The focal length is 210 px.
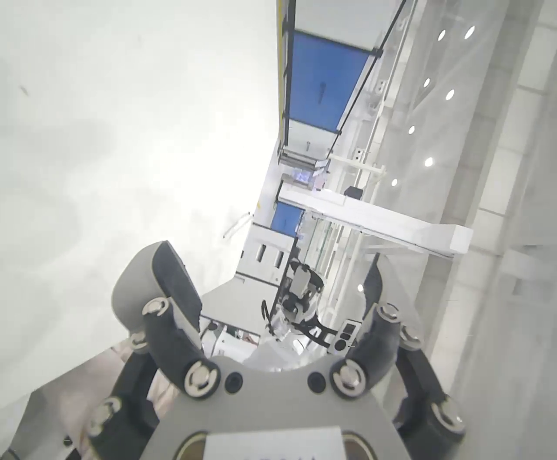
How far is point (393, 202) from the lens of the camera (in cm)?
444.8

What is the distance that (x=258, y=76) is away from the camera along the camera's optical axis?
1.270 ft

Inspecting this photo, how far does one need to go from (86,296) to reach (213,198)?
0.25 metres

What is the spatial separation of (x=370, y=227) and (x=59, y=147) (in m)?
3.91

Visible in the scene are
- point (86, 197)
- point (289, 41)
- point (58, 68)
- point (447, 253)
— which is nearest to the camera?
point (58, 68)

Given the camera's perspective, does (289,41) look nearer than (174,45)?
No

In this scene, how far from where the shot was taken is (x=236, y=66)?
0.953 feet

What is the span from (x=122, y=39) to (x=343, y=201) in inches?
152.22

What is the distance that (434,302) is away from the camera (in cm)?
333.0

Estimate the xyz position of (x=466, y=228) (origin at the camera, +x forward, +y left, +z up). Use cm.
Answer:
(285.1, -284.2, 21.1)

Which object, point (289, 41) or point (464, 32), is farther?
point (464, 32)

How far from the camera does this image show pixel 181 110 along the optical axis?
0.21 metres

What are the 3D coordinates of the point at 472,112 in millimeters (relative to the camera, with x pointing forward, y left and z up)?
(3169, -3343, 2208)

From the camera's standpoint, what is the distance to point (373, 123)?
184.23 inches

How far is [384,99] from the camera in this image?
4.50m

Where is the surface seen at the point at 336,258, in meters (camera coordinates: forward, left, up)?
(5.355, -1.686, -0.418)

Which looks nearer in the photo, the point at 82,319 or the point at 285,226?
the point at 82,319

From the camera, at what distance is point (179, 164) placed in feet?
0.78

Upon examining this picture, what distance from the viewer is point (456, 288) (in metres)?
2.88

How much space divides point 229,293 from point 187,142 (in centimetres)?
117.1

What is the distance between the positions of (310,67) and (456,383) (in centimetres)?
463.9

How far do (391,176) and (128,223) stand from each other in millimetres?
5605

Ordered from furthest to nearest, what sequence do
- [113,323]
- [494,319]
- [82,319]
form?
[494,319] > [113,323] > [82,319]
